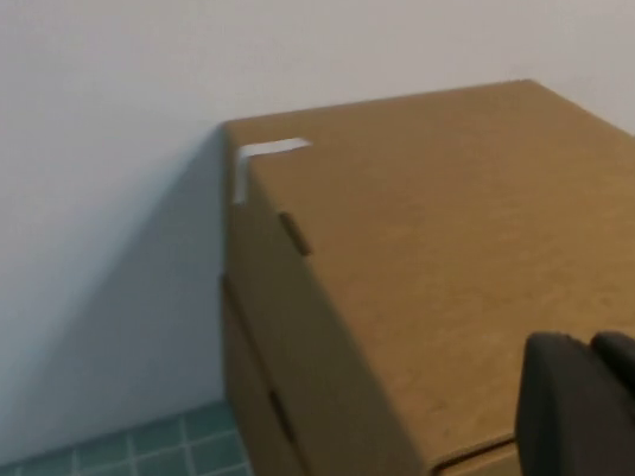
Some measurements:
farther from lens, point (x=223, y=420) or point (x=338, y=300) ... point (x=223, y=420)
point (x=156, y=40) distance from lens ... 46.9cm
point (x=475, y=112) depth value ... 54.5cm
